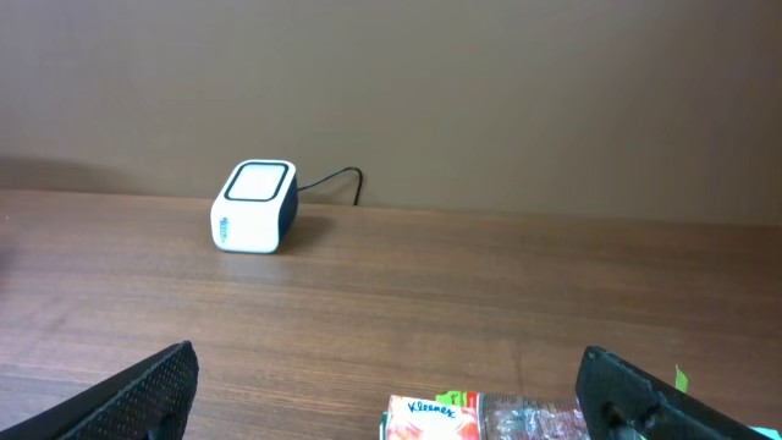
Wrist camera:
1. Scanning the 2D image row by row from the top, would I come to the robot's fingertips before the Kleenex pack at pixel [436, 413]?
yes
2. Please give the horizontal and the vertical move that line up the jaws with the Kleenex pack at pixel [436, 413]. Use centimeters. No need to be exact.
3 right, 13 down
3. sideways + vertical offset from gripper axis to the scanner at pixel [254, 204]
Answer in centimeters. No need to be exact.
17 left, 12 down
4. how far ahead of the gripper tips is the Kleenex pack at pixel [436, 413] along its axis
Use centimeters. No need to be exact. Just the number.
10
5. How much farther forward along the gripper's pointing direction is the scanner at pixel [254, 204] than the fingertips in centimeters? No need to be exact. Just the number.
39
